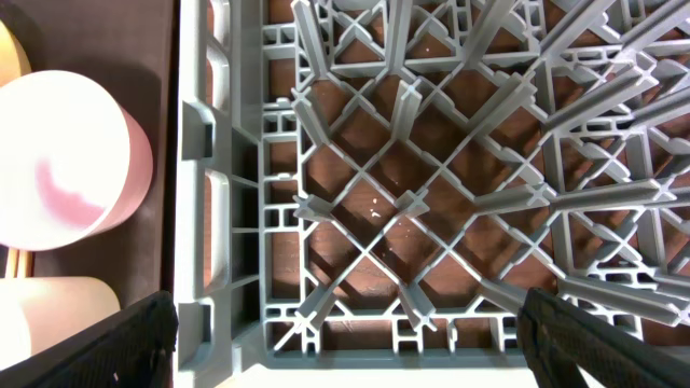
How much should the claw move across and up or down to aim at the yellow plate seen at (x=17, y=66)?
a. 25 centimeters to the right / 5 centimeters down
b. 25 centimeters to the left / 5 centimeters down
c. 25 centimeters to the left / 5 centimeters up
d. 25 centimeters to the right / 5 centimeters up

c.

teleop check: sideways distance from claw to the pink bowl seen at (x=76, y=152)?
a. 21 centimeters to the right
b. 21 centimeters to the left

b.

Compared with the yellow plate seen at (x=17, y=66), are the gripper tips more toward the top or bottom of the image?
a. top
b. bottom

b.

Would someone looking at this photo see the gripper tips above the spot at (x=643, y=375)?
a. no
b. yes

b.

